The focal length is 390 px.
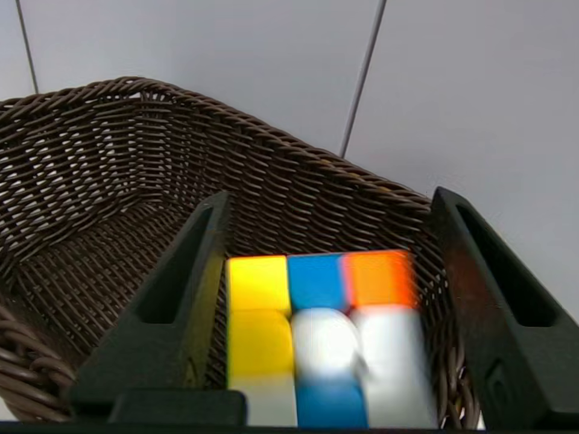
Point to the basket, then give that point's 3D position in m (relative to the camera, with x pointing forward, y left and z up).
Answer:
(26,180), at (0.257, 0.171, 0.024)

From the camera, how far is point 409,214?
0.235 m

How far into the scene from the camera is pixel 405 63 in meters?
0.211

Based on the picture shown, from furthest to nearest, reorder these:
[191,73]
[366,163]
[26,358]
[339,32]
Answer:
[191,73] → [366,163] → [339,32] → [26,358]

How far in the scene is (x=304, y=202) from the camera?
0.273 m

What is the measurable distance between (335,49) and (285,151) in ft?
0.239

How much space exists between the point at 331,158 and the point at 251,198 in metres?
0.073

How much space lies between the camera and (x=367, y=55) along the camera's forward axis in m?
0.222

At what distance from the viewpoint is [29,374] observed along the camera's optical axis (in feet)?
0.425

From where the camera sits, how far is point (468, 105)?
201 millimetres

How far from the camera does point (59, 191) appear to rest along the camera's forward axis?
0.911 ft

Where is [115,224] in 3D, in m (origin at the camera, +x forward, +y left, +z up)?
(0.313, 0.138, -0.006)

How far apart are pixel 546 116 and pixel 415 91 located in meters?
0.064

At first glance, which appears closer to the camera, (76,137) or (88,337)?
(88,337)

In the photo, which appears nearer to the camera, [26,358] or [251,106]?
[26,358]

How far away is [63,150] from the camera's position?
0.894ft

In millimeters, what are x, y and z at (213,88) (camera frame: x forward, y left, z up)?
(304, 59, 99)

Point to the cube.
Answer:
(322, 337)

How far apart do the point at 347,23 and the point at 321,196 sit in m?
0.105
